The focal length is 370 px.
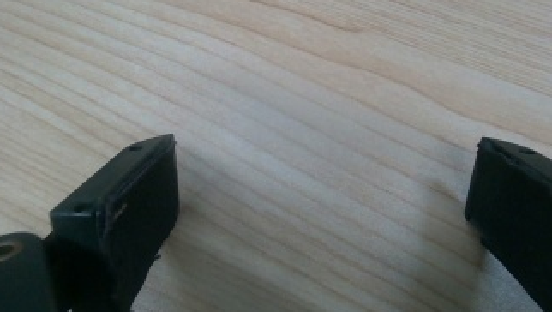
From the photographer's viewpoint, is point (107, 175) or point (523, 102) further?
point (523, 102)

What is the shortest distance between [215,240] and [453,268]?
0.065 metres

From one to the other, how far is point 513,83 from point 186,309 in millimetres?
125

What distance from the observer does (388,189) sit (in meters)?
0.114

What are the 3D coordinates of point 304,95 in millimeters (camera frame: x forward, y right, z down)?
(123, 9, -20)

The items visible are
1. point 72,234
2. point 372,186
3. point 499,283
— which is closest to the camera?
point 72,234

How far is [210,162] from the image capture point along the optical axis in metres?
0.119

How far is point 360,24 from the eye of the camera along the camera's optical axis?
0.135 m

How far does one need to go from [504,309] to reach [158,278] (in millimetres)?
85

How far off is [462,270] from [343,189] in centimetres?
3.8

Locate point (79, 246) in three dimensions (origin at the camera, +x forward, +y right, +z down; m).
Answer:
(0.064, -0.033, 0.015)

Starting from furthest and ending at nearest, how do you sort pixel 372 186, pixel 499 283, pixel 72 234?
pixel 372 186, pixel 499 283, pixel 72 234

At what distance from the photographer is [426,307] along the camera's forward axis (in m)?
0.100

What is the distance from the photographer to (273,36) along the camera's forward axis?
13.4cm

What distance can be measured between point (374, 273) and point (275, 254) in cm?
2.8

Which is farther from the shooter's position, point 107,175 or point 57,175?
point 57,175

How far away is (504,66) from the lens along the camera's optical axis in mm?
126

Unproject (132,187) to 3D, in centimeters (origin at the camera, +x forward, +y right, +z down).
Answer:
(7.3, -2.8, 0.6)

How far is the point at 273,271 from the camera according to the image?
0.106 meters

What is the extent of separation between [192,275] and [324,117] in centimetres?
6.2

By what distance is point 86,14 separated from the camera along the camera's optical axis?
0.141 m

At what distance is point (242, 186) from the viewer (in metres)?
0.116

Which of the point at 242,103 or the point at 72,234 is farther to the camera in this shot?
the point at 242,103
